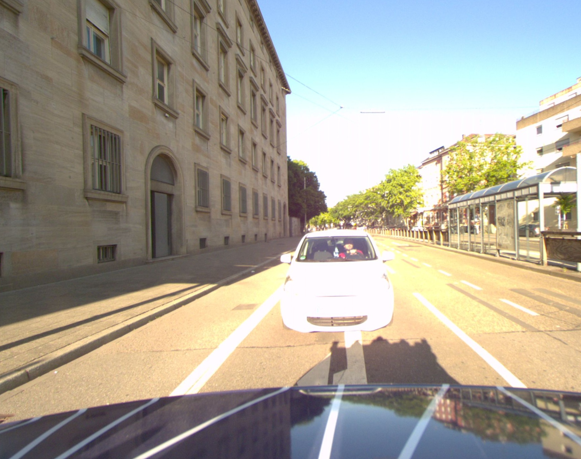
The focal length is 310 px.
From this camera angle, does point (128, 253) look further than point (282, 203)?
No

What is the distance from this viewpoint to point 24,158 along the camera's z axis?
8.43m

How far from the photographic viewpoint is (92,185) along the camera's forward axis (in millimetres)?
10241

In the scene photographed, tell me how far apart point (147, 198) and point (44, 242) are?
4214 mm

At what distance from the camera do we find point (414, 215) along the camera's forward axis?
71276 mm

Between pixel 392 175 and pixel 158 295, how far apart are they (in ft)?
204

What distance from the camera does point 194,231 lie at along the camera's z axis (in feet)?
53.6

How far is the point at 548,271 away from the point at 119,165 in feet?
45.6

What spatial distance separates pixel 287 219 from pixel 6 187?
3415cm

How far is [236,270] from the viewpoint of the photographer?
39.8ft

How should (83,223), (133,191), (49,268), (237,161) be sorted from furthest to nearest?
(237,161), (133,191), (83,223), (49,268)

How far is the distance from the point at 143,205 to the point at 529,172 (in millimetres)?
44457

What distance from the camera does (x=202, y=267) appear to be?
41.9 ft

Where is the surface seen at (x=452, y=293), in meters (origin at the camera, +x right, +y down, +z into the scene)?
(3.83, 1.50, 6.72)

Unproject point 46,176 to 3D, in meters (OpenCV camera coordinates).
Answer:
(-5.99, -1.33, 8.96)

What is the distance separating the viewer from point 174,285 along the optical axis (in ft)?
30.8

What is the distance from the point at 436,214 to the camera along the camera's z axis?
6061 cm

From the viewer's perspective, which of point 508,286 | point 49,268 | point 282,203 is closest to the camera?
point 508,286

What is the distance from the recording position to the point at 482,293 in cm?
649

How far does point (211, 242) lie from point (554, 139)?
40.5m

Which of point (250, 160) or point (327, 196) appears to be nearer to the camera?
point (250, 160)

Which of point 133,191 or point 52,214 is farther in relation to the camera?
point 133,191

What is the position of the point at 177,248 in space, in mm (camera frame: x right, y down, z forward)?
(-4948, 858, 15152)
